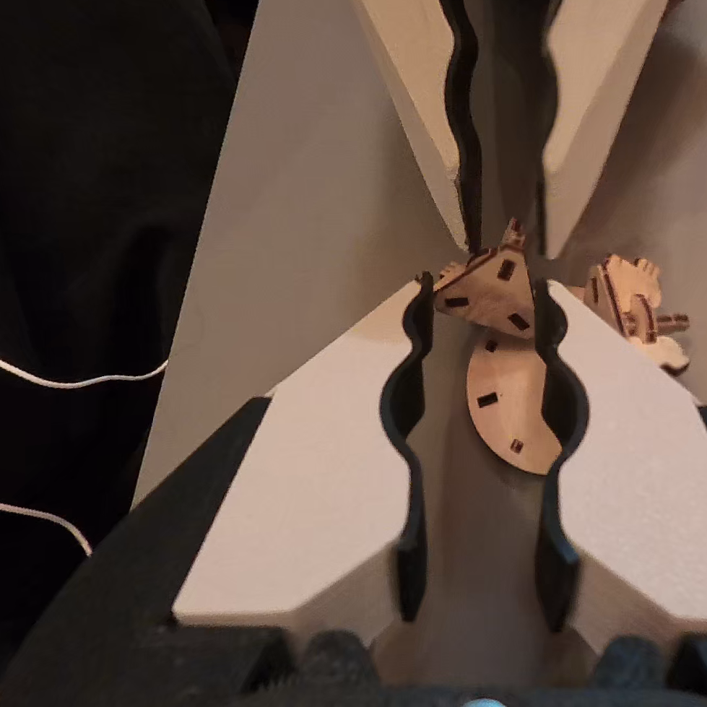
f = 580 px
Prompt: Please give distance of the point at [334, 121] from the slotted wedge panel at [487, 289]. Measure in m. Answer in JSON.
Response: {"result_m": 0.121}

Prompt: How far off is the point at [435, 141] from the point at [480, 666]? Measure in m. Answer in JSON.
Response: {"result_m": 0.135}

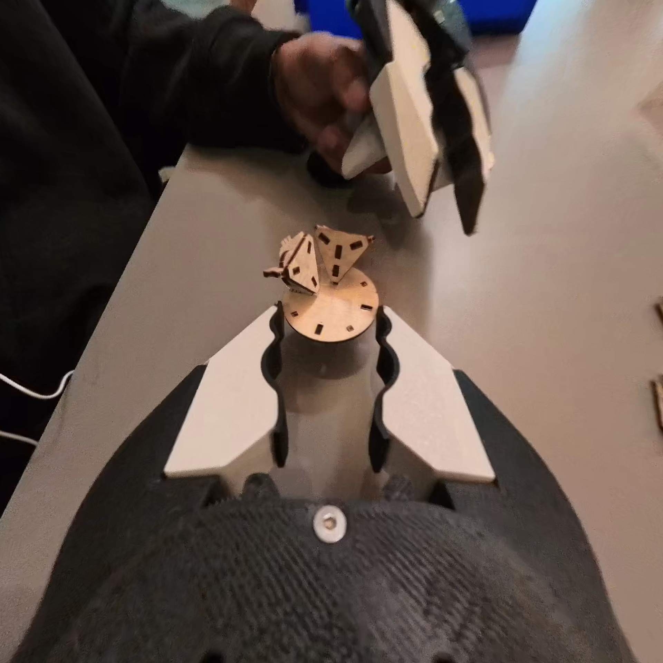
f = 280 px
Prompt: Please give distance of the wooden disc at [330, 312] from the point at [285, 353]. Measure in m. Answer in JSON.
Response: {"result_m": 0.049}

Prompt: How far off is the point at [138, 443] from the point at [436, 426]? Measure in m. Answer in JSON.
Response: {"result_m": 0.074}

